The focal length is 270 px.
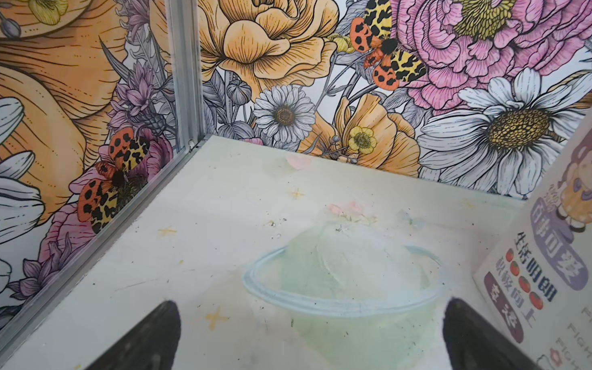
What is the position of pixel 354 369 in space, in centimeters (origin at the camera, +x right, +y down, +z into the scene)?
(5.8, 16.6, 27.4)

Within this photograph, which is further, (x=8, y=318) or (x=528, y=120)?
(x=528, y=120)

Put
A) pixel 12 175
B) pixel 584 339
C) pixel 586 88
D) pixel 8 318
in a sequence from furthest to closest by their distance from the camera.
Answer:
1. pixel 586 88
2. pixel 8 318
3. pixel 12 175
4. pixel 584 339

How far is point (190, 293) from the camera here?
31.6 cm

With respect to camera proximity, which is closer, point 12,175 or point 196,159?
point 12,175

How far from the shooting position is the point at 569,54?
404 millimetres

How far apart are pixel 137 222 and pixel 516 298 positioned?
1.495 ft

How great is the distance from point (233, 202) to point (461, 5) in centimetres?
46.4

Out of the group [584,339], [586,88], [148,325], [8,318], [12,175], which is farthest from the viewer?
[586,88]

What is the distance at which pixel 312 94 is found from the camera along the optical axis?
52.3cm

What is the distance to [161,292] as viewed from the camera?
314mm

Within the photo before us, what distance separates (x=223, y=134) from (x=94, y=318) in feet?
1.289

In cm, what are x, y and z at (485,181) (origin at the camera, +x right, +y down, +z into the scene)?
(40.6, -0.7, 55.7)

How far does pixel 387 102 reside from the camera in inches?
19.78

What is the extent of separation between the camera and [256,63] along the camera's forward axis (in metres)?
0.510

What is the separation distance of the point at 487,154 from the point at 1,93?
70.3 centimetres

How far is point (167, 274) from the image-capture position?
329 mm

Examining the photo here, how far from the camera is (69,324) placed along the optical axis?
0.282 m

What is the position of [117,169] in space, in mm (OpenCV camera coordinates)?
(-264, -23, 425)

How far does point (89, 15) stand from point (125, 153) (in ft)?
0.591

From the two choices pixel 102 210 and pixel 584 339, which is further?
pixel 102 210

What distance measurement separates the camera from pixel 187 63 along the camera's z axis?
0.502 m

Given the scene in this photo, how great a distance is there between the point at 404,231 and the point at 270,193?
22.1cm
